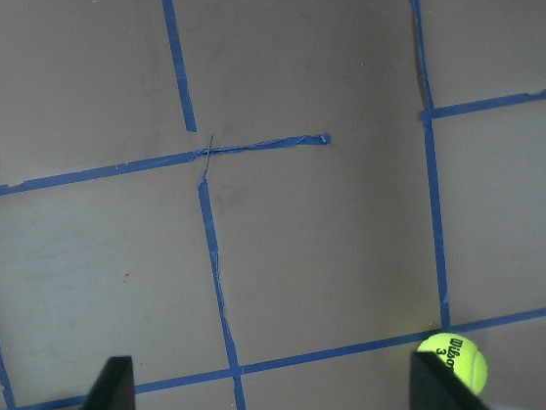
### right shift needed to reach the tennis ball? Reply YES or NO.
YES

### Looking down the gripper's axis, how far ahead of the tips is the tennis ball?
Approximately 0.280 meters

